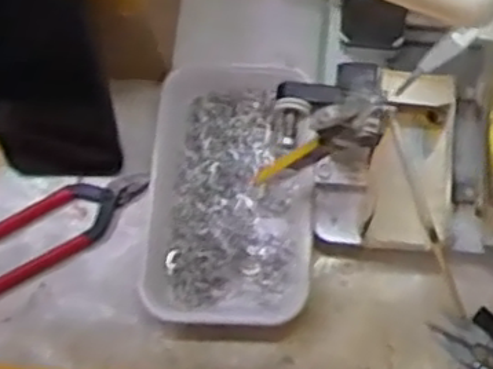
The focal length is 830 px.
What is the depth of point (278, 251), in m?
0.541
